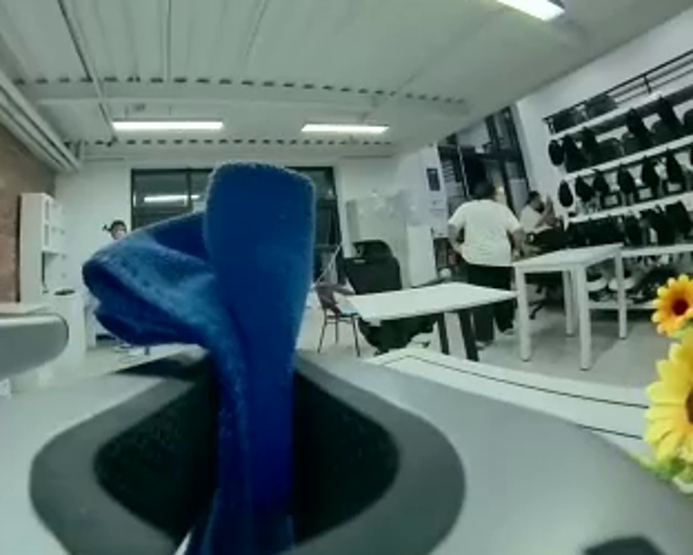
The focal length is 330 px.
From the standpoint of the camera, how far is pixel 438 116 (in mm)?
4291

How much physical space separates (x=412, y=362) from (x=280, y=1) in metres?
2.50

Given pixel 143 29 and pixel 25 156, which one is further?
pixel 25 156

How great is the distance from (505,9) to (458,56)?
780 millimetres

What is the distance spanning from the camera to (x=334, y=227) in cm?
519.3

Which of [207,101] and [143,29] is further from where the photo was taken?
[207,101]

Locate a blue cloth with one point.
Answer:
(227, 340)

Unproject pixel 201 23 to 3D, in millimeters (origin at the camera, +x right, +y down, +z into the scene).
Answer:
(-1048, -1927, 1892)

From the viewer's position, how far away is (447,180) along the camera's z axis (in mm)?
5546

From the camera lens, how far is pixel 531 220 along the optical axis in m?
4.76

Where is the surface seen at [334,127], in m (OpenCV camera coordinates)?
(-0.093, -1.762, 3.729)

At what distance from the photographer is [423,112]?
4.10 m

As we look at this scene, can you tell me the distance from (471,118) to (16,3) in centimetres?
533.6

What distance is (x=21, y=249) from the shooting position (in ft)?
8.16

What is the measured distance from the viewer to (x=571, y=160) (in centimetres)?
303.2

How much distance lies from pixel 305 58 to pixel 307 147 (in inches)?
84.08

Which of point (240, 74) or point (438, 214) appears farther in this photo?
point (438, 214)

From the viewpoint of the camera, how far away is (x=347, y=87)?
11.402 feet
